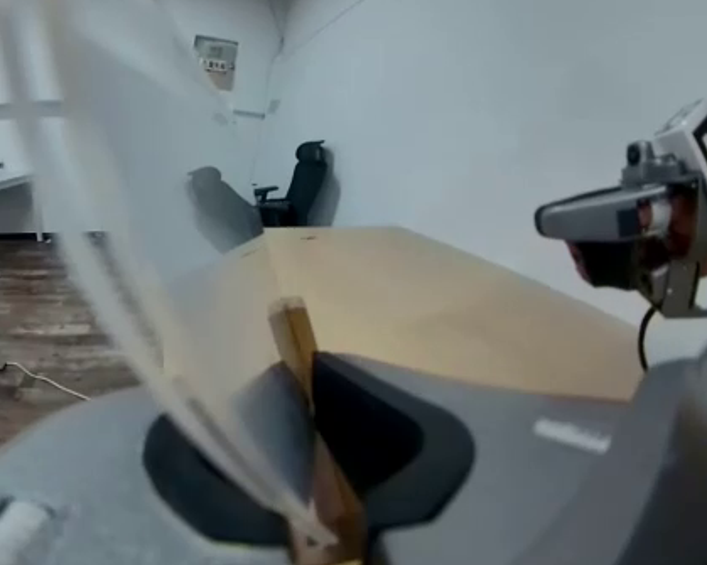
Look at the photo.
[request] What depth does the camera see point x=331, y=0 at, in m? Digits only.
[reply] 1.176
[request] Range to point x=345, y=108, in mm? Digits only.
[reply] 1355
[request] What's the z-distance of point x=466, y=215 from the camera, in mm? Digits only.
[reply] 958
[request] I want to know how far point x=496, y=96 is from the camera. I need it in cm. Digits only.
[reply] 74.3
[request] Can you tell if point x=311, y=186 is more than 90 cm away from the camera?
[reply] yes
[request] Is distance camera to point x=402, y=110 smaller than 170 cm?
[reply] yes
